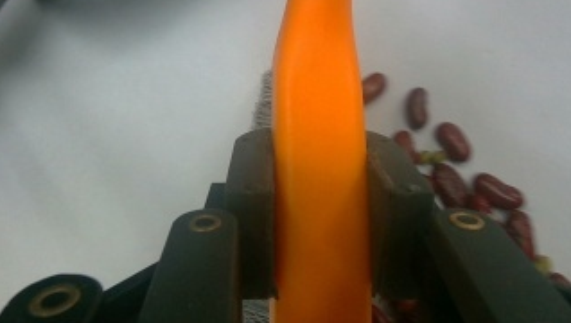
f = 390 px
Between the handle at (320, 131) and pixel (139, 189), the one that lies farther from the camera is pixel (139, 189).
Pixel (112, 0) sits 19.7 cm from the camera.
From the lens, pixel (85, 110) is about 18.7 cm away.
